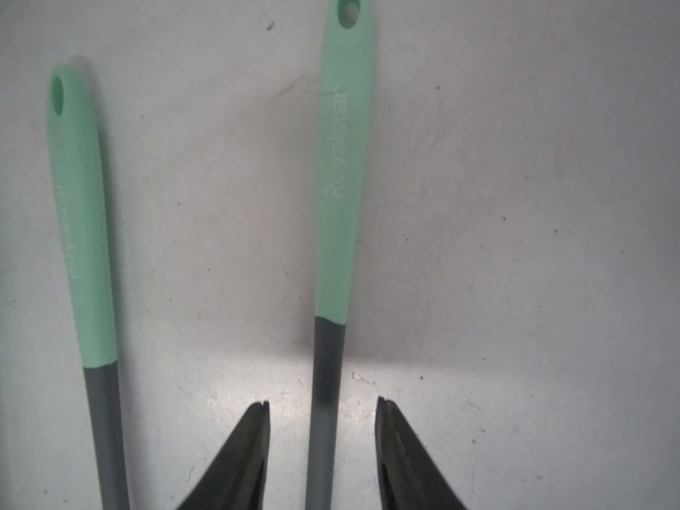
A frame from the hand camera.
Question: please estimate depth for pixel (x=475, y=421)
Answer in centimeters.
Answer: About 12.1 centimeters from the camera.

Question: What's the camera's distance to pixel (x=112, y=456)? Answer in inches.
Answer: The camera is 4.5 inches from pixel (x=112, y=456).

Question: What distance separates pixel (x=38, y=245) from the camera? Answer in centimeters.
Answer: About 10.9 centimeters from the camera.

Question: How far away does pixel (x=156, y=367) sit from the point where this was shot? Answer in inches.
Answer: Somewhere near 4.6 inches.

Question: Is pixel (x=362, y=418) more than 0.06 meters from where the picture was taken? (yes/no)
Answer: Yes.

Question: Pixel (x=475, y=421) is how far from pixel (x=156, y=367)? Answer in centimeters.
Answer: About 13.6 centimeters.

